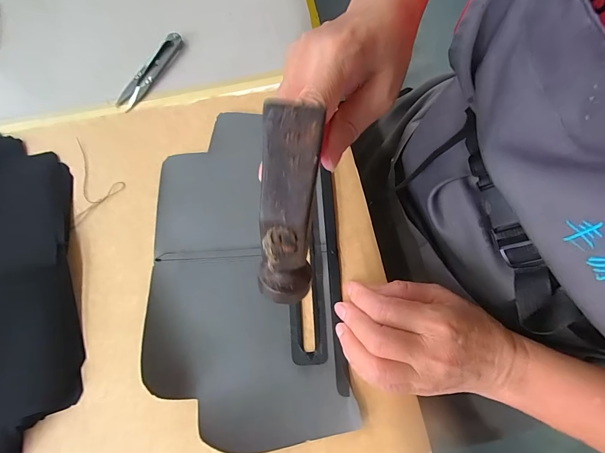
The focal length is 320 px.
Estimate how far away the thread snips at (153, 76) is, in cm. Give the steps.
Opposite edges: (179, 34), (118, 107)
Actual span ≈ 10.3 cm
Span in the image = √((179 - 118)² + (107 - 34)²) = 95 px
Depth = focal length × actual span / span in the image = 320 × 10.3 / 95 = 34.7 cm
